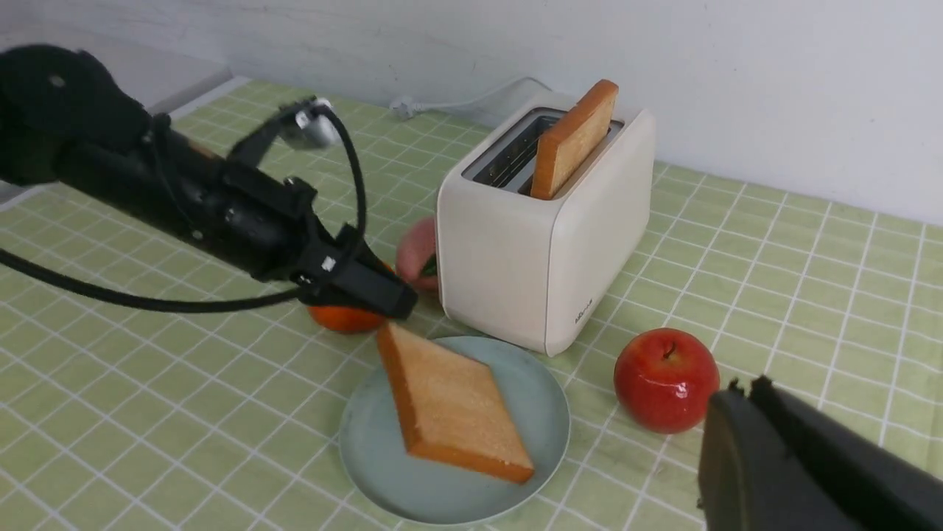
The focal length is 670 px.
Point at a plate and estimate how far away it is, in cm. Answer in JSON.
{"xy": [437, 495], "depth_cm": 50.8}
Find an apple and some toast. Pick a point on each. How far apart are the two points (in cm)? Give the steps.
Apple: pixel (666, 378), depth ≈ 50.3 cm
Toast: pixel (571, 139), depth ≈ 50.5 cm
Offset in the image plane ≈ 19.4 cm
Depth offset = 50.5 − 50.3 = 0.2 cm
Straight-line distance = √(offset in the image plane² + depth offset²) = √(19.4² + 0.2²) = 19.4 cm
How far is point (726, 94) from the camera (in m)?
0.76
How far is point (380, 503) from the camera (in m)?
0.50
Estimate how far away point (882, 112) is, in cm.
69.1
